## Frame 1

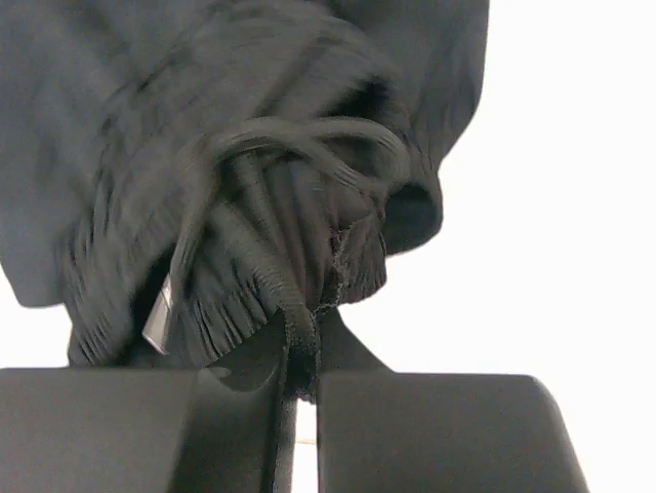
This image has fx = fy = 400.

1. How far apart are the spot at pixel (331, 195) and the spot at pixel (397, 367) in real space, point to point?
169 millimeters.
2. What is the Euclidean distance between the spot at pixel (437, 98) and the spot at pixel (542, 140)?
62 millimeters.
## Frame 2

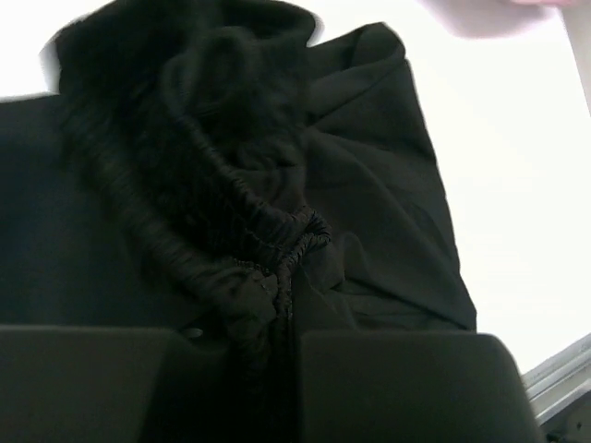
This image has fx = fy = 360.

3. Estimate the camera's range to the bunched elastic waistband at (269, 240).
132 millimeters.
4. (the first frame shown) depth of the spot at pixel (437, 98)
207 millimeters.
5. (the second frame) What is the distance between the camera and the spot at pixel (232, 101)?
185 millimeters.
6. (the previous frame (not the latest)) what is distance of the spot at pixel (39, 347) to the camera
315 millimeters.
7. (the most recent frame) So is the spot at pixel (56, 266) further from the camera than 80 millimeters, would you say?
Yes.
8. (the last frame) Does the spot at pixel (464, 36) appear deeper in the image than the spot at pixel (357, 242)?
Yes.
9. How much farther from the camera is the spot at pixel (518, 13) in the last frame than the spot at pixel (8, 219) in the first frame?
141 millimeters.
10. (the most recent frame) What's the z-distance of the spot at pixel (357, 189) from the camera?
245 millimeters.
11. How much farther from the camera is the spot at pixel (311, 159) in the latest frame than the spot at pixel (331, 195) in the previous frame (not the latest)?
91 millimeters.
